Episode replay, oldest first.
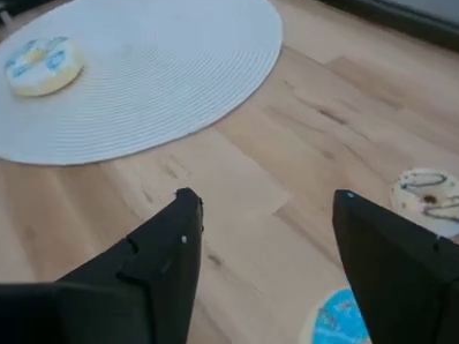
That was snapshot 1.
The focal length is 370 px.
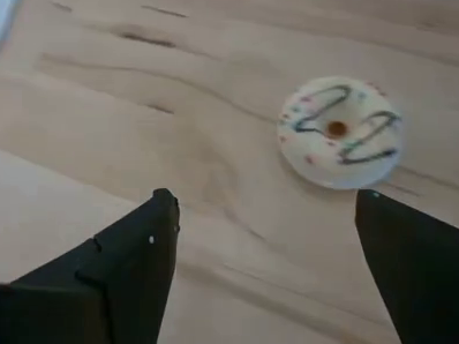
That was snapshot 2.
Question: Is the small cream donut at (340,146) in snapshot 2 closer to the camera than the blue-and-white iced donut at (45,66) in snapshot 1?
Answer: Yes.

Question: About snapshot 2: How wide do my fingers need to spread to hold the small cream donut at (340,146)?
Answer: 4.8cm.

